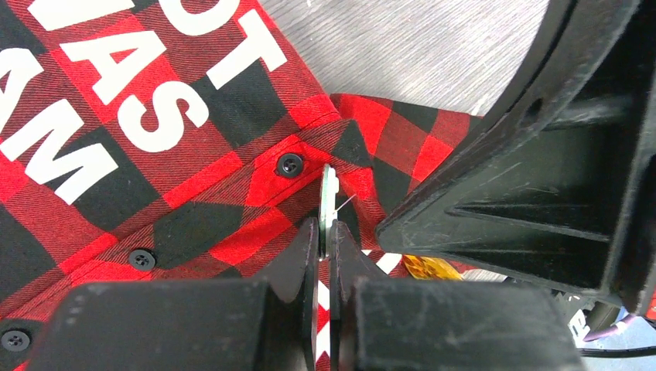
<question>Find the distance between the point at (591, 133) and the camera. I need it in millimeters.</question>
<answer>97 mm</answer>
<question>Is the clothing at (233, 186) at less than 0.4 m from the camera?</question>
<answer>yes</answer>
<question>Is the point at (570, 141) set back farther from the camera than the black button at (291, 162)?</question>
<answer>no</answer>
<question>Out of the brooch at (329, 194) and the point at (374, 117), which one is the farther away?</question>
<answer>the point at (374, 117)</answer>
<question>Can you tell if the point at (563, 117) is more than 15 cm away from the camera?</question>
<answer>no</answer>
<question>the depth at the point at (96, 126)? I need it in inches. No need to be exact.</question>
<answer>6 in</answer>
